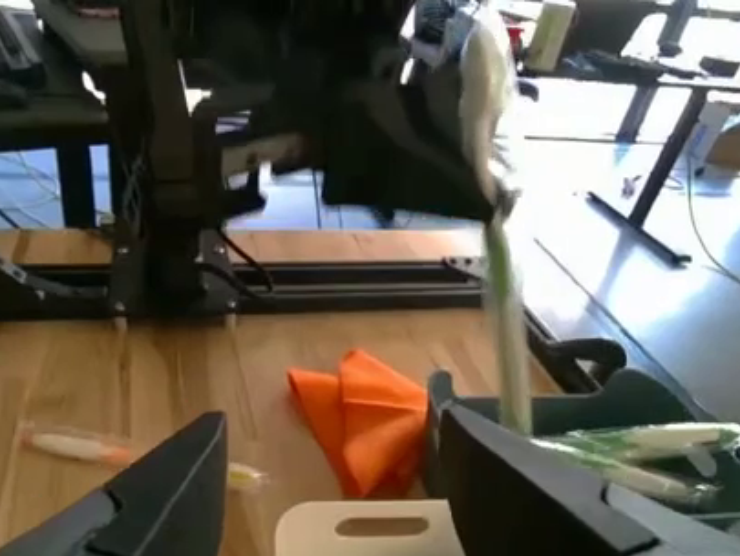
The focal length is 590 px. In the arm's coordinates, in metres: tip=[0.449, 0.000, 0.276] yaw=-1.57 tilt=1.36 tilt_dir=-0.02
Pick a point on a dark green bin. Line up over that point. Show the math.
Dark green bin: at (660, 459)
Spot straight below the gripper: below the image
Error right in the image ~ 0.276 m
Error up in the image ~ 0.224 m
Image right, in the arm's axes = (cos(yaw), sin(yaw)) = (cos(-1.57), sin(-1.57)) = (0.001, -1.000)
Image up, in the arm's axes = (-sin(yaw), cos(yaw)) = (1.000, 0.001)
Move = error right * image right + error up * image up = 0.276 * (0.001, -1.000) + 0.224 * (1.000, 0.001) = (0.224, -0.276) m
Goal = tip + move = (0.449, 0.000) + (0.224, -0.276) = (0.673, -0.276) m
Length of the move = sqrt(0.224**2 + (-0.276)**2) = 0.355 m
Lined up already (within 0.02 m)? 0.355 >= 0.02, so no
